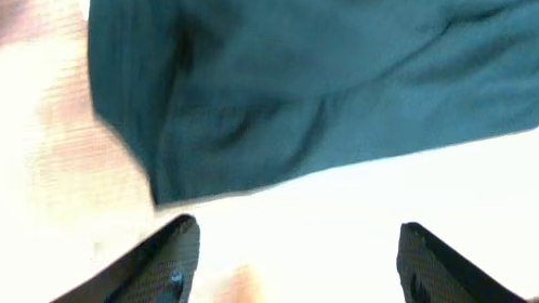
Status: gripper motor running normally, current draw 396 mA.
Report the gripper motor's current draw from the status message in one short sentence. The gripper motor's current draw is 396 mA.
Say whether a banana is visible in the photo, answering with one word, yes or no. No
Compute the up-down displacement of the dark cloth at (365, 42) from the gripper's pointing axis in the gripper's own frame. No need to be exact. Up: 8 millimetres.
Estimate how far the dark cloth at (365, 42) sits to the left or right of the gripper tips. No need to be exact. Right: 43 millimetres.
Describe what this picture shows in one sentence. A dark teal cloth lies on a pale, brightly lit surface, with the two dark fingers of a gripper visible at the bottom of the view.
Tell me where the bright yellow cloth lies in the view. The cloth in the upper part of the view is dark teal, not bright yellow.
